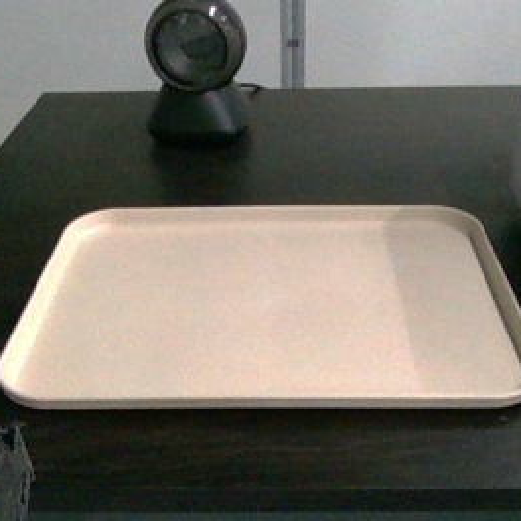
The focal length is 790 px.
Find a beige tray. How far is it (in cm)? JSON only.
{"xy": [202, 306], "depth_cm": 50.8}
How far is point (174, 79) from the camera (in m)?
0.73
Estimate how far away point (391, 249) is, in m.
0.56
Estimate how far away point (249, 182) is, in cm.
67.1
